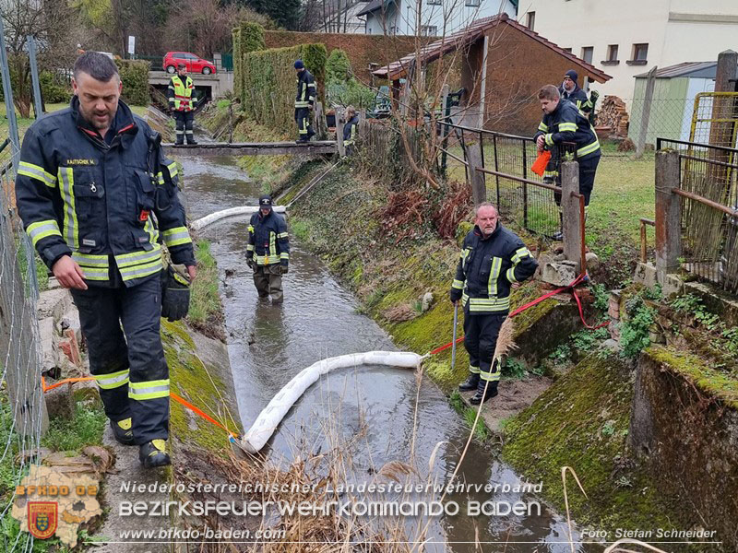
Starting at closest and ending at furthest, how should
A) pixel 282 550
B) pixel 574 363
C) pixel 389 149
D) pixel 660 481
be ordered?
pixel 282 550
pixel 660 481
pixel 574 363
pixel 389 149

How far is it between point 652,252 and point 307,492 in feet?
16.2

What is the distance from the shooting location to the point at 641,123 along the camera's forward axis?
15.7 m

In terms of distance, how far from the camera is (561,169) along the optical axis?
6418mm

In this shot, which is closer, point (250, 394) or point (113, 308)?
point (113, 308)

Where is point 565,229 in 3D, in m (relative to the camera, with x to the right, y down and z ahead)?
(2.00, -0.49, 6.39)

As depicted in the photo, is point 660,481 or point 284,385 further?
point 284,385

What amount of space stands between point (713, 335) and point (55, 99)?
30375mm

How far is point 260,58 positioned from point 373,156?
13.5 m

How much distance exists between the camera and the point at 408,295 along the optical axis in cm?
887

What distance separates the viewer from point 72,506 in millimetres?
3031

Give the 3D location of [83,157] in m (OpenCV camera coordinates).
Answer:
(-1.42, -0.60, 3.12)

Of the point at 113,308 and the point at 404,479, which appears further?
the point at 404,479

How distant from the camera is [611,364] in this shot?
5363 millimetres

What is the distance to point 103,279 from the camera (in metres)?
3.21

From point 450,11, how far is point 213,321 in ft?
19.4

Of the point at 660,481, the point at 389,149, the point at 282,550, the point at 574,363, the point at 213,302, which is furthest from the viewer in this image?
the point at 389,149

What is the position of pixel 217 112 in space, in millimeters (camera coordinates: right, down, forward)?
(-8072, -8710, 33281)

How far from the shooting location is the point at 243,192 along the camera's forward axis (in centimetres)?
1809

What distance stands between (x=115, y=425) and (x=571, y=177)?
481 cm

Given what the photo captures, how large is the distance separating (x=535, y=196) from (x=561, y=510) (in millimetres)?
4370

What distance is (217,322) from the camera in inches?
336

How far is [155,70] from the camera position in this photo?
4188 centimetres
